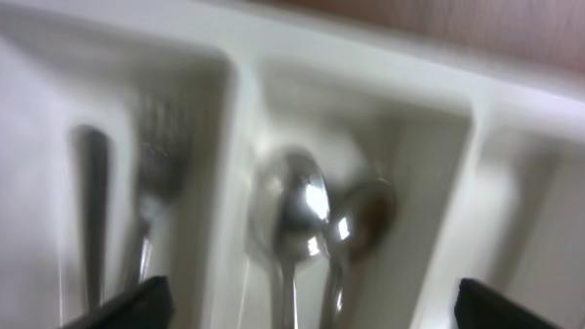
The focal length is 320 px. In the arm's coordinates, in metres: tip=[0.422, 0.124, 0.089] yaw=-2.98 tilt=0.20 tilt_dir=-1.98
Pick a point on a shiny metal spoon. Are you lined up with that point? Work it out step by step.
Shiny metal spoon: pixel (364, 216)
Where the gripper would land: (292, 193)
Offset right in the picture ~ 0.043 m
Offset up in the picture ~ -0.015 m
Picture right, in the arm's axes = (cos(yaw), sin(yaw)) = (cos(-2.98), sin(-2.98)) = (-0.987, -0.161)
Picture up, in the arm's axes = (-sin(yaw), cos(yaw)) = (0.161, -0.987)
Move = offset right * picture right + offset up * picture up = 0.043 * (-0.987, -0.161) + (-0.015) * (0.161, -0.987) = (-0.045, 0.008) m
New position = tip + move = (0.422, 0.124) + (-0.045, 0.008) = (0.377, 0.132) m
Distance to move = sqrt((-0.045)**2 + 0.008**2) = 0.046 m
Lined up (within 0.02 m)? 0.046 >= 0.02, so no
